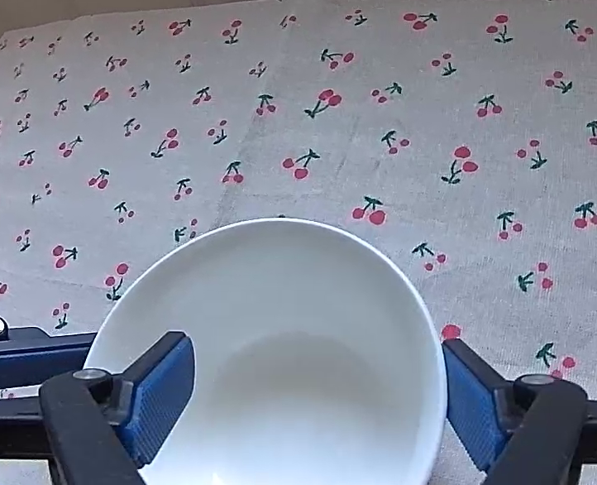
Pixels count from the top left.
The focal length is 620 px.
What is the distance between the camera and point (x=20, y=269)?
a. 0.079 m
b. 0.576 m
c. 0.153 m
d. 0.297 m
d
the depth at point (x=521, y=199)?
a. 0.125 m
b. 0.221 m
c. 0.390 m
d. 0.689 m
b
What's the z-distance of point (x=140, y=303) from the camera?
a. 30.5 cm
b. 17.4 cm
b
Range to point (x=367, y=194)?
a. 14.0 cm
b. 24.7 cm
b
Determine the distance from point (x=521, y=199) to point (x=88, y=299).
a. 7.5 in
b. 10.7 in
a
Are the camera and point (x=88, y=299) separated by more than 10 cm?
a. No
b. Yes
b
